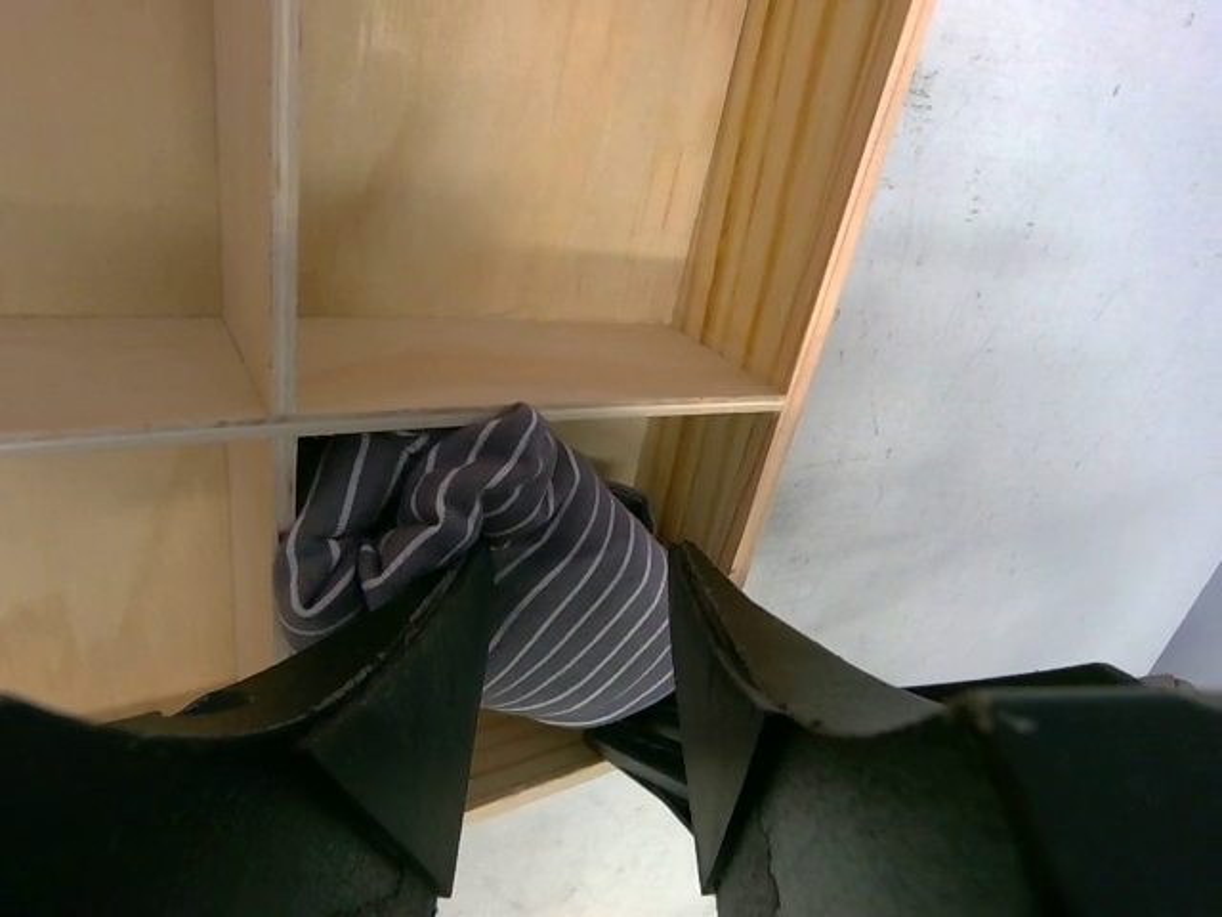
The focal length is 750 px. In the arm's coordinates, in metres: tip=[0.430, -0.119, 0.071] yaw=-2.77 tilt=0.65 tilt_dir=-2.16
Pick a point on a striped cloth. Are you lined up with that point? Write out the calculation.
Striped cloth: pixel (396, 507)
Where the gripper would land, going straight down: (581, 553)
Offset right in the picture ≈ -0.034 m
Offset up in the picture ≈ 0.020 m
Picture right, in the arm's axes = (cos(yaw), sin(yaw)) = (cos(-2.77), sin(-2.77)) = (-0.932, -0.363)
Picture up, in the arm's axes = (-sin(yaw), cos(yaw)) = (0.363, -0.932)
Move = offset right × picture right + offset up × picture up = -0.034 × (-0.932, -0.363) + 0.020 × (0.363, -0.932) = (0.039, -0.006) m
Target = tip + move = (0.430, -0.119) + (0.039, -0.006) = (0.469, -0.125) m
Distance to move = √(0.039² + (-0.006)²) = 0.039 m
Lined up (within 0.02 m)? 0.039 ≥ 0.02, so no
